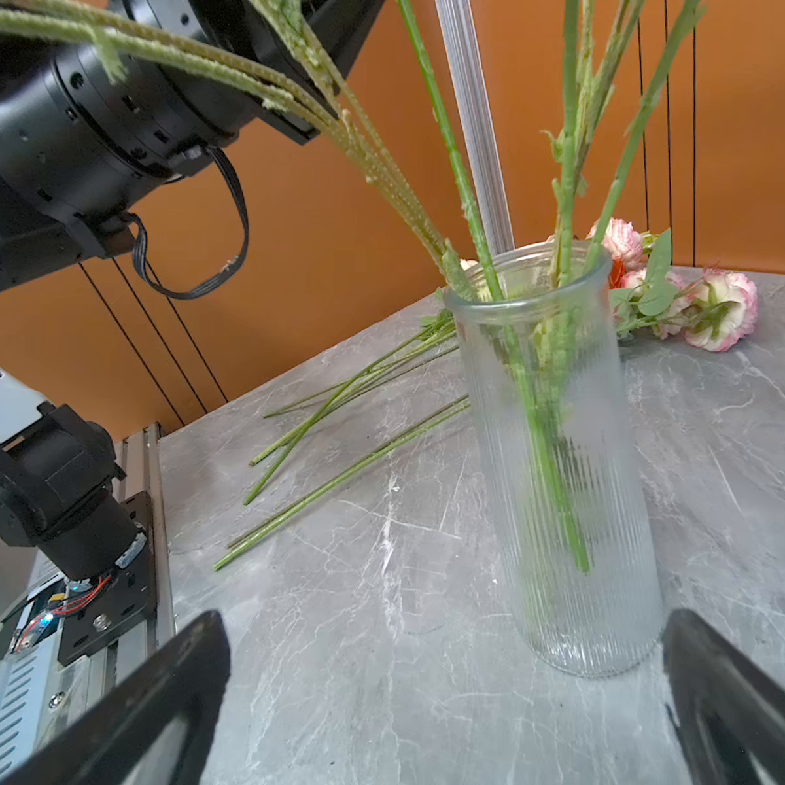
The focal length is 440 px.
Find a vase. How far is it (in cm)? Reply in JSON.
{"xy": [540, 339], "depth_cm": 16.2}
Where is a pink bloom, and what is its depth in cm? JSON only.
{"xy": [728, 290], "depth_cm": 42.6}
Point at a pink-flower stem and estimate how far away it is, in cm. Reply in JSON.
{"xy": [261, 532], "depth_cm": 40.5}
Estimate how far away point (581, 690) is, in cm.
23.2
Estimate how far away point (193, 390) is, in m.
0.722
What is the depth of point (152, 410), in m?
0.700
